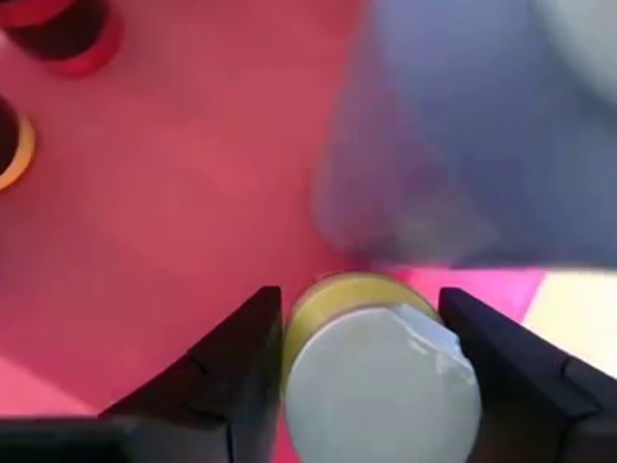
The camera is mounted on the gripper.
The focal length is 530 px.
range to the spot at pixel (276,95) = 0.19 m
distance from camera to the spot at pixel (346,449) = 0.07 m
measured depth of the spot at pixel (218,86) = 0.19 m
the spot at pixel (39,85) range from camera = 0.18 m
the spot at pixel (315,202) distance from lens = 0.17 m
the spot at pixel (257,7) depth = 0.19 m
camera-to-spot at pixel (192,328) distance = 0.18 m
